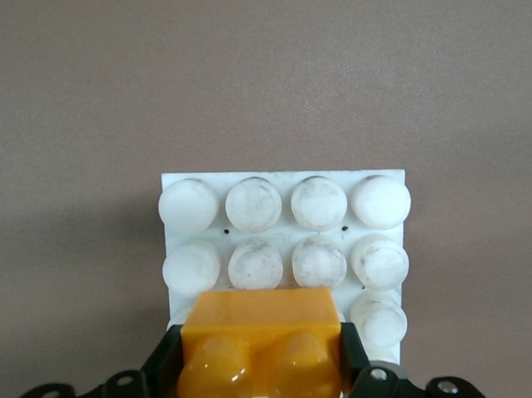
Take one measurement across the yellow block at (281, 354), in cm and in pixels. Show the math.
Real size ~ 6.0 cm
Opposite edges: (184, 357), (339, 353)
Size in pixels = sqrt((339 - 184)**2 + (357 - 353)**2) = 155 px
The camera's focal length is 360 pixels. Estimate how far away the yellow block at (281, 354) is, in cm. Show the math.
Depth = focal length * real size / size in pixels = 360 * 6.0 / 155 = 13.9 cm
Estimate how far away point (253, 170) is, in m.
0.193
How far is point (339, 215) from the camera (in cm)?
17.6
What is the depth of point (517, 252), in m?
0.204
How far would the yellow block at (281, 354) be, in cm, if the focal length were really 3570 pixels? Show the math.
Depth = focal length * real size / size in pixels = 3570 * 6.0 / 155 = 138.2 cm
